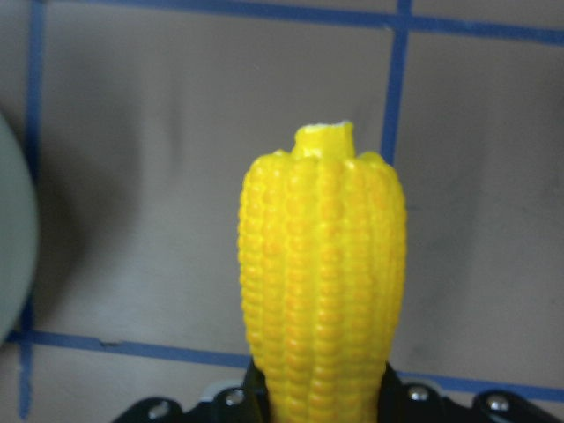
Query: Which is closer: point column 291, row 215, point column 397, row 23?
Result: point column 291, row 215
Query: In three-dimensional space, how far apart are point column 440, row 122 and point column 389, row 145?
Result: 38 mm
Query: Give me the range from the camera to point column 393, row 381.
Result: 127 mm
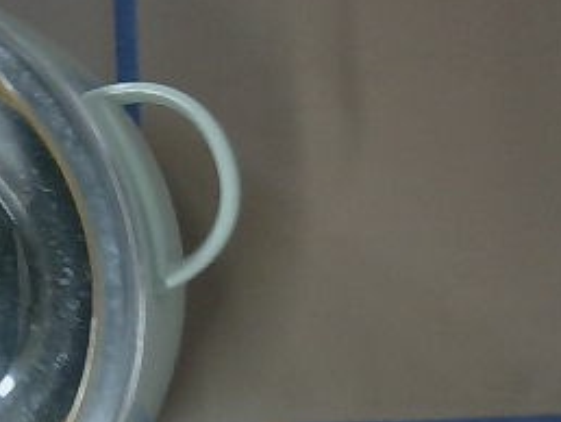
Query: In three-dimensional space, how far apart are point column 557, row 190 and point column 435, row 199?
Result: 52 mm
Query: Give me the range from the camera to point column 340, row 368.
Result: 458 mm
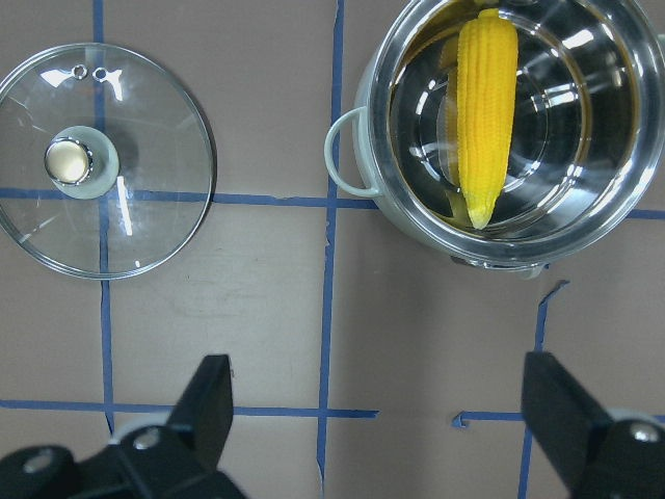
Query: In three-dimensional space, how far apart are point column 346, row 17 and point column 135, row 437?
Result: 472 mm
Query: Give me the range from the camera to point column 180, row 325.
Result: 527 mm
